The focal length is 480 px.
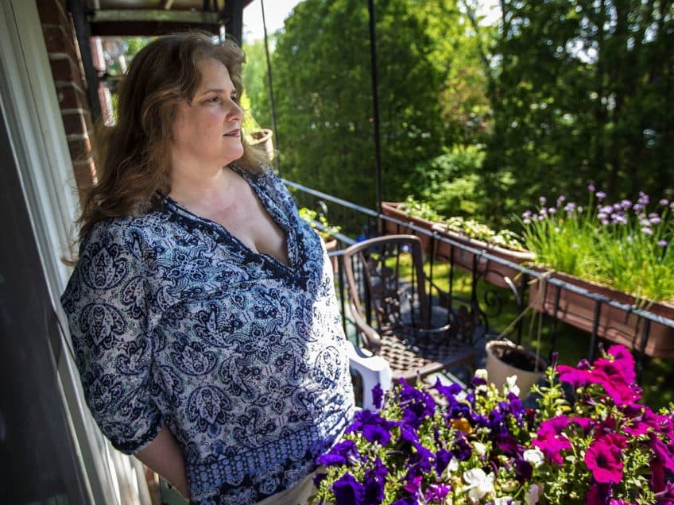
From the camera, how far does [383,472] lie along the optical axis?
2.94ft

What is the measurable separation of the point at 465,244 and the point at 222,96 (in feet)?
8.81

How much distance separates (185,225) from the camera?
3.44 feet

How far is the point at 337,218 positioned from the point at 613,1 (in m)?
3.57

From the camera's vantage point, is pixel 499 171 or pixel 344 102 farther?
pixel 344 102

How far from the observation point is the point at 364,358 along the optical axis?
1728 millimetres

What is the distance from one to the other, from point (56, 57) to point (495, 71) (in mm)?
5094

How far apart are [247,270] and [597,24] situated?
15.1 feet

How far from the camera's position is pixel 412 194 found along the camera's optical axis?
7.49 meters

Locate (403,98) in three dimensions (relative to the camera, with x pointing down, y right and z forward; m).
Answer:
(-2.51, 1.08, 7.85)

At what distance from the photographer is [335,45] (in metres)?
7.66

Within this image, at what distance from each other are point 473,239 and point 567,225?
0.64 metres

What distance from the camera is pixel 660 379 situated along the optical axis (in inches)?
124

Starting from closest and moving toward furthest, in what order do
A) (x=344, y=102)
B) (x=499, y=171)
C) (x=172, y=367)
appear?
(x=172, y=367), (x=499, y=171), (x=344, y=102)

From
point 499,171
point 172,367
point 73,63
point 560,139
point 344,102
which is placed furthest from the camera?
point 344,102

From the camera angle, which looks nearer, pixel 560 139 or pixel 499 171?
pixel 560 139

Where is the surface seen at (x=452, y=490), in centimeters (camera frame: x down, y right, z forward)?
(45, 22, 92)

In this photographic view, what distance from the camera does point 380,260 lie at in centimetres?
287

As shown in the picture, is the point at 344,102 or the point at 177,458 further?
the point at 344,102

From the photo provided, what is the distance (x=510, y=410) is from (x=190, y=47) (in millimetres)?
1080

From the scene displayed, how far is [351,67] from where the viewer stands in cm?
780

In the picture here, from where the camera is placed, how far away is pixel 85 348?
943 millimetres

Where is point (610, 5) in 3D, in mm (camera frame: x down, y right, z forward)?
(-2166, 2388, 4238)
